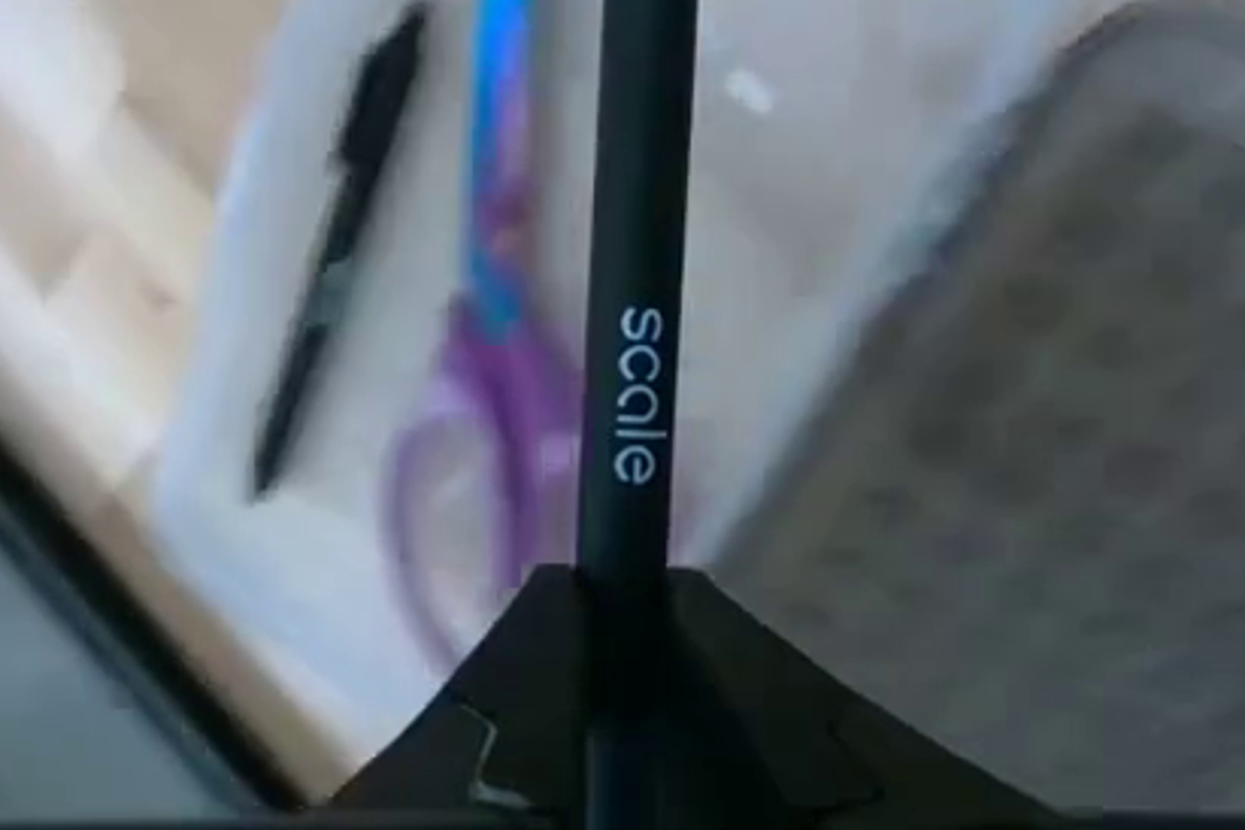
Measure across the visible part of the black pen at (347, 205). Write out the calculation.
Actual size ≈ 13.8 cm
Opposite edges: (262, 494), (404, 14)
Size in the image = √((404 - 262)² + (494 - 14)²) = 501 px
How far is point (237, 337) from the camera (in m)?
0.277
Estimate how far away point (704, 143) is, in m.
0.209
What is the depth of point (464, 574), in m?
0.266
